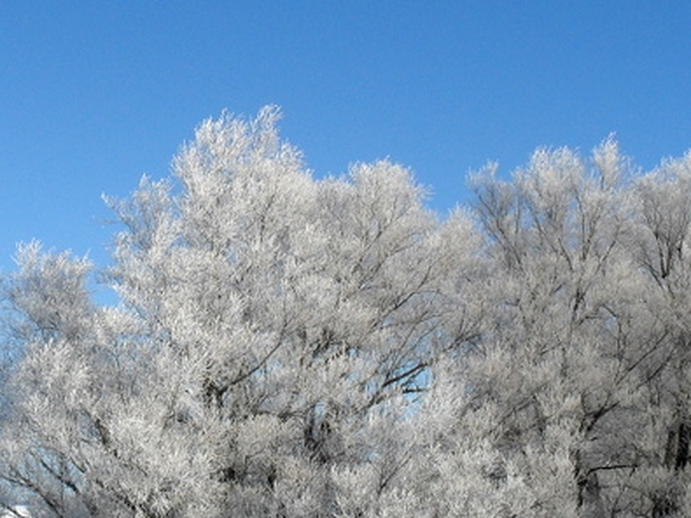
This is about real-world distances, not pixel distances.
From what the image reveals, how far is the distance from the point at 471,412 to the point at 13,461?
7.85 meters

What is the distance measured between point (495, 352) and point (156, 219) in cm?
651

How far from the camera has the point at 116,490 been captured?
14051mm

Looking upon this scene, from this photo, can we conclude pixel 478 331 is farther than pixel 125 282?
Yes

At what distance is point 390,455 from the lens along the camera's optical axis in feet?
48.4

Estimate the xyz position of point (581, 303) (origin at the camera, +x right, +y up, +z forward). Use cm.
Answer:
(470, -91, 1954)

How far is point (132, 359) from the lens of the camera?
51.3ft

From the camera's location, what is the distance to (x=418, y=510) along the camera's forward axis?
14.3 metres

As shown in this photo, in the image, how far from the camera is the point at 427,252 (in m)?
18.6

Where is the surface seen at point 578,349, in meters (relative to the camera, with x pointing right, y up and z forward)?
(4.41, -1.73, 18.52)

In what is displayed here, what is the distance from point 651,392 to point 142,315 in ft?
32.7

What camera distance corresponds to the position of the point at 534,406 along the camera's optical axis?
59.7 feet

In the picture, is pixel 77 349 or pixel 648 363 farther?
pixel 648 363

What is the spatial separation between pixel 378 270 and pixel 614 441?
5696mm

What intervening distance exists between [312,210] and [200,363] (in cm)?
457

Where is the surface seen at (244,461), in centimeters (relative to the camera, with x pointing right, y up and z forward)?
(-163, -325, 1525)

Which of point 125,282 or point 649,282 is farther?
point 649,282

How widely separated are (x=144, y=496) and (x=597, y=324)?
10.2 metres

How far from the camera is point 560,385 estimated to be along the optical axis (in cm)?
1776

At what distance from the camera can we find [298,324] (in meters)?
16.3

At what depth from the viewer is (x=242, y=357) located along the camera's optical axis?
15702 mm
